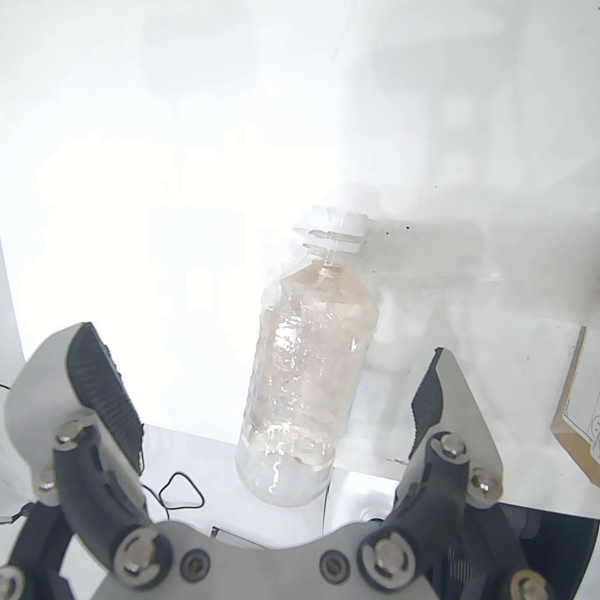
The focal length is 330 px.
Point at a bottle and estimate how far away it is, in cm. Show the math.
Pixel: (289, 406)
Opposite edges: (277, 504), (341, 211)
Size in pixels = √((341 - 277)² + (504 - 211)²) = 300 px
Actual size ≈ 17.5 cm
Distance from the camera = focal length · actual size / size in pixels = 330 · 17.5 / 300 = 19.2 cm
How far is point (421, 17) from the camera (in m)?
0.157
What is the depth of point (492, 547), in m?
0.073
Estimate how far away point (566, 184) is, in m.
0.165
